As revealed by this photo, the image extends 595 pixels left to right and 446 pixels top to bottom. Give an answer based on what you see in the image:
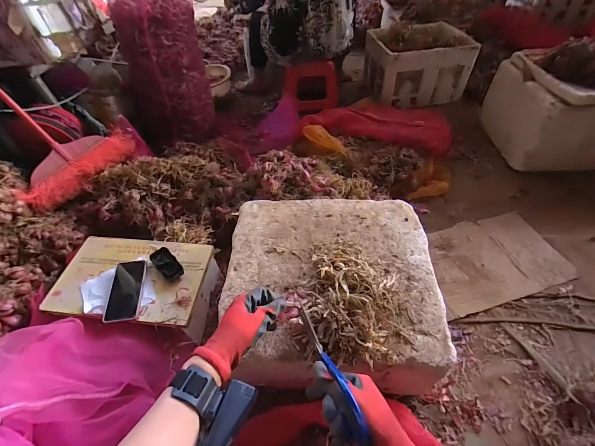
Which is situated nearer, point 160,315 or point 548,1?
point 160,315

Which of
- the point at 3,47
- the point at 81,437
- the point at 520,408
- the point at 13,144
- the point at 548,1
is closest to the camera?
the point at 81,437

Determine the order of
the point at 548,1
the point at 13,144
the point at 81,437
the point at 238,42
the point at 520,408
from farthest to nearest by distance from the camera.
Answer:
the point at 238,42 → the point at 548,1 → the point at 13,144 → the point at 520,408 → the point at 81,437

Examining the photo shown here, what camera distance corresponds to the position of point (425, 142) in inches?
48.07

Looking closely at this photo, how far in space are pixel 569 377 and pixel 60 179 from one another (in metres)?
1.642

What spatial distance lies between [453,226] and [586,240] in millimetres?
445

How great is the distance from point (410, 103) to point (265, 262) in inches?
56.73

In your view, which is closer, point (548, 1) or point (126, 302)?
point (126, 302)

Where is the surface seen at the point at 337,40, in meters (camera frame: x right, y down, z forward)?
(0.185, -0.842, 1.363)

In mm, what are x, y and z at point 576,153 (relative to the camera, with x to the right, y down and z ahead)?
(1034, -258, 1094)

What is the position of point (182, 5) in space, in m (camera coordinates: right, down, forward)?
(-0.459, -0.873, 1.181)

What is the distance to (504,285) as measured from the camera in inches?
36.65

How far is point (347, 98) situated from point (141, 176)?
4.283ft

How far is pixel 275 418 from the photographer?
634 millimetres

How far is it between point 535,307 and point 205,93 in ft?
5.142

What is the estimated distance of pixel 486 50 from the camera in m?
1.728

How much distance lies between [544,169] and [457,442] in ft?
3.713

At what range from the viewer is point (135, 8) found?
1.089 metres

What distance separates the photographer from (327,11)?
4.142 feet

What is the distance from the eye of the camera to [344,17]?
130.7 cm

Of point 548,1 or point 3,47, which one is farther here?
point 548,1

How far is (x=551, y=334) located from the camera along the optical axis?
83.6 centimetres

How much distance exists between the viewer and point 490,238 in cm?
104.8
